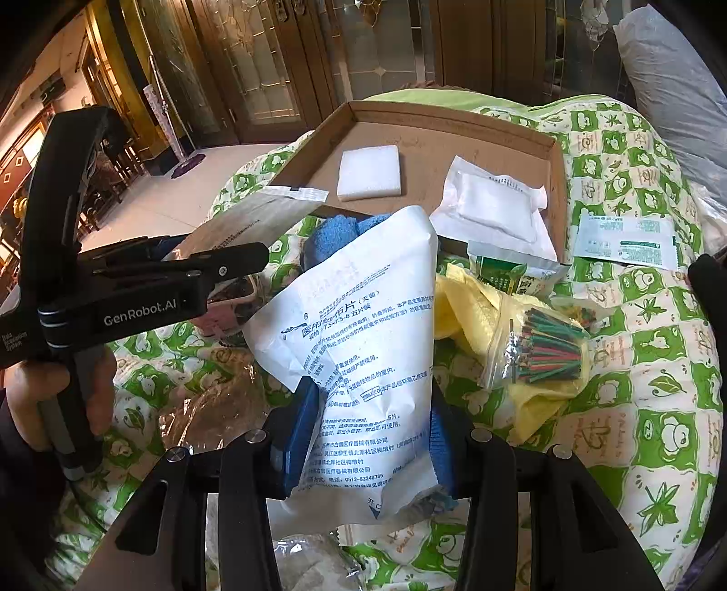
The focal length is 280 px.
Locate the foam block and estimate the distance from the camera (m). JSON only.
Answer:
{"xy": [370, 173], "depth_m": 0.281}

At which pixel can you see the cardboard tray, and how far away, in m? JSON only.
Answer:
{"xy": [557, 182], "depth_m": 0.235}

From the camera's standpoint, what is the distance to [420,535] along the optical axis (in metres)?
0.117

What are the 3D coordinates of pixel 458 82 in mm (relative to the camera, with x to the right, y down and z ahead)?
(344, -875, 769)

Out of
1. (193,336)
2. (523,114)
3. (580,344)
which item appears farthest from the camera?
(523,114)

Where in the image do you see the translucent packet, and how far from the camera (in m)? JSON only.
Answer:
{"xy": [246, 223], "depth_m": 0.170}

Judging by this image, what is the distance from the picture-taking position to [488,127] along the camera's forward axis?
286 millimetres

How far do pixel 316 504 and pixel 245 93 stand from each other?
204.8 cm

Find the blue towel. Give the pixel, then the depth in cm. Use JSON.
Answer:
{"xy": [332, 237], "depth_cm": 21.1}

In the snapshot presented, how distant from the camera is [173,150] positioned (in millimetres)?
1767

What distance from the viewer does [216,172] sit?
1.522m

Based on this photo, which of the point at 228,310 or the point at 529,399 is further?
the point at 228,310

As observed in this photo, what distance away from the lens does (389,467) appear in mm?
82

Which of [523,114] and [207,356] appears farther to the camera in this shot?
[523,114]

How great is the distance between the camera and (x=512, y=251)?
155mm

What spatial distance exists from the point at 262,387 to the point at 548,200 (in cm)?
33.2

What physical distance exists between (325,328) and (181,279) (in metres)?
0.065

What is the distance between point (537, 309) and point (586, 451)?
0.308 ft

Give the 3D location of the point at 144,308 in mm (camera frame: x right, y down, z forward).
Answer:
(-88, -1, 85)

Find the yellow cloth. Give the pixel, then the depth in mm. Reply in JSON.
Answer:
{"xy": [464, 300], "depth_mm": 171}

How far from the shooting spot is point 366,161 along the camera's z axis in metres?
0.291

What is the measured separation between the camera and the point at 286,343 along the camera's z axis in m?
0.127
